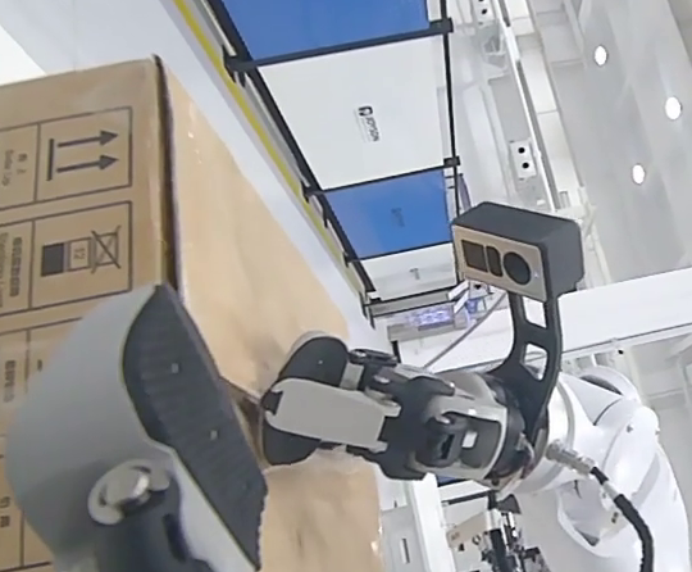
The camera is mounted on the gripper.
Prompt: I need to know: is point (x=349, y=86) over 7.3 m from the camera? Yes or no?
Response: no

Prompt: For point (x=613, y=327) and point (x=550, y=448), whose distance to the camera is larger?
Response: point (x=613, y=327)

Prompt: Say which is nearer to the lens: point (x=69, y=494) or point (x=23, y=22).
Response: point (x=69, y=494)

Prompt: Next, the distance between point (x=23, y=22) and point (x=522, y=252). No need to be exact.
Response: 1.8 m

